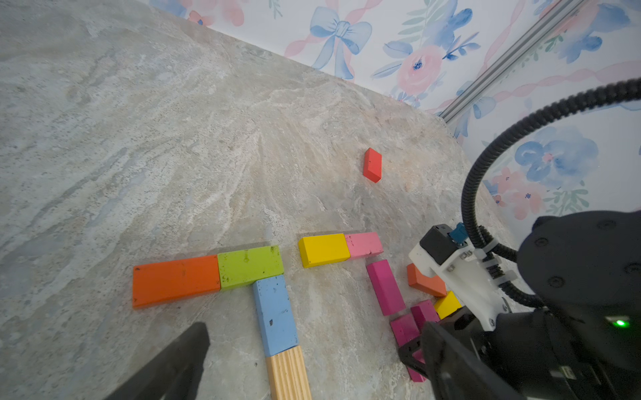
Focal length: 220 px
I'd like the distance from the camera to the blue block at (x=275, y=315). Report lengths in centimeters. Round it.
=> 20
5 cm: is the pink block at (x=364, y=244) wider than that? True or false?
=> false
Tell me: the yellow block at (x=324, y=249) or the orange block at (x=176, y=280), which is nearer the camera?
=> orange block
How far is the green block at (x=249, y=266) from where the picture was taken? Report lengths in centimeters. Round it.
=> 21
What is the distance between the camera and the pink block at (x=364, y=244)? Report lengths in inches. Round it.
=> 11
